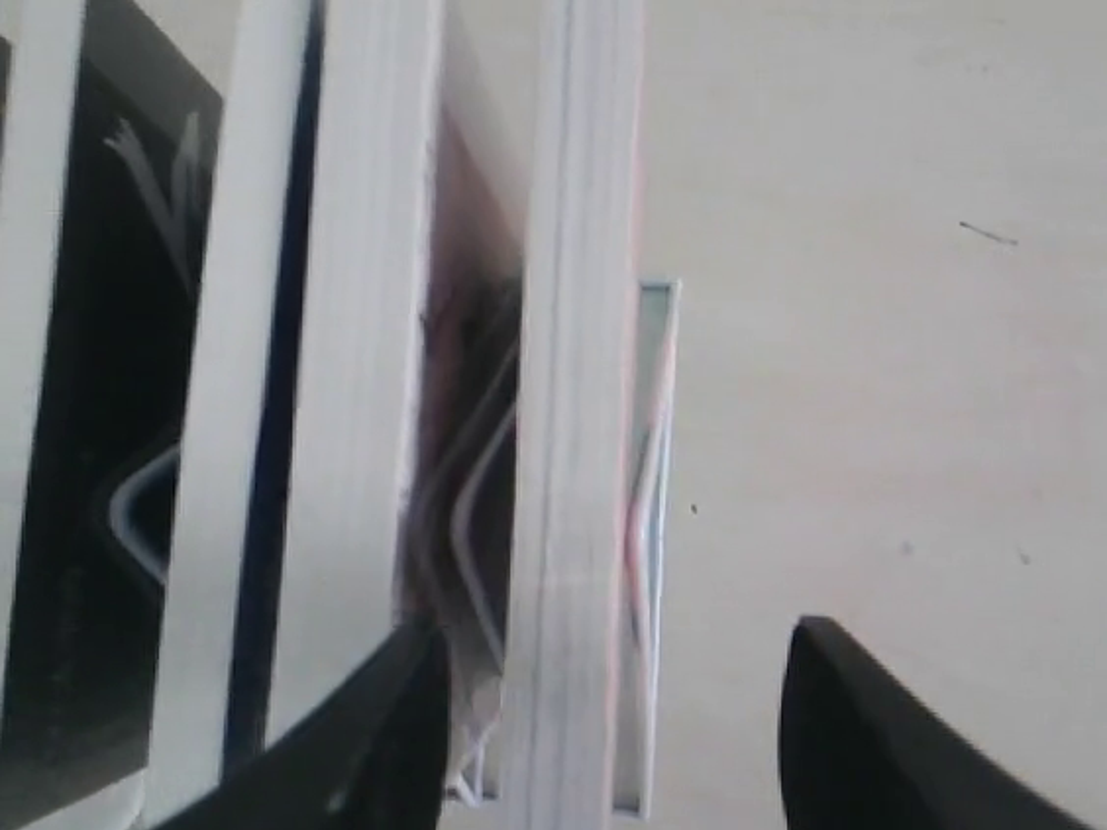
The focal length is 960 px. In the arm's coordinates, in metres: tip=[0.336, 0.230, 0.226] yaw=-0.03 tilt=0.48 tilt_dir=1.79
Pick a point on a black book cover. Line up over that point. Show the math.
Black book cover: pixel (85, 619)
Spot straight below the gripper: (639, 661)
Offset right in the image ≈ -0.101 m
Offset up in the image ≈ 0.003 m
Image right, in the arm's axes = (cos(yaw), sin(yaw)) = (cos(-0.03), sin(-0.03)) = (1.000, -0.030)
Image up, in the arm's axes = (-sin(yaw), cos(yaw)) = (0.030, 1.000)
Move = offset right · image right + offset up · image up = -0.101 · (1.000, -0.030) + 0.003 · (0.030, 1.000) = (-0.101, 0.006) m
New position = tip + move = (0.336, 0.230) + (-0.101, 0.006) = (0.235, 0.236) m
Distance to move = √((-0.101)² + 0.006²) = 0.101 m
Already lined up (within 0.02 m)? 0.101 ≥ 0.02, so no
